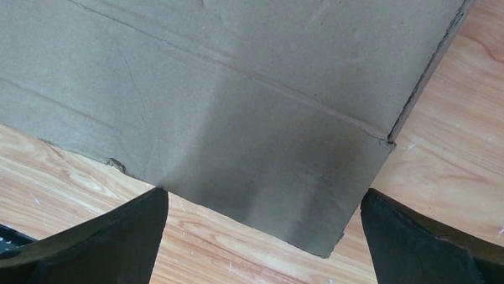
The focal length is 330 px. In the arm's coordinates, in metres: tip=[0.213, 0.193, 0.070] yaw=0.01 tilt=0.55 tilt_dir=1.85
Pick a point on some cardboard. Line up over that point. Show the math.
Cardboard: pixel (248, 83)
Going straight down, the gripper lands at: (252, 195)
Error right in the image ≈ 0.003 m
Error up in the image ≈ 0.052 m
Image right, in the arm's axes = (cos(yaw), sin(yaw)) = (cos(0.01), sin(0.01)) = (1.000, 0.010)
Image up, in the arm's axes = (-sin(yaw), cos(yaw)) = (-0.010, 1.000)
Move = error right × image right + error up × image up = 0.003 × (1.000, 0.010) + 0.052 × (-0.010, 1.000) = (0.002, 0.052) m
Target = tip + move = (0.213, 0.193) + (0.002, 0.052) = (0.215, 0.245) m
Distance to move = √(0.002² + 0.052²) = 0.052 m
Already lined up (within 0.02 m)? 0.052 ≥ 0.02, so no
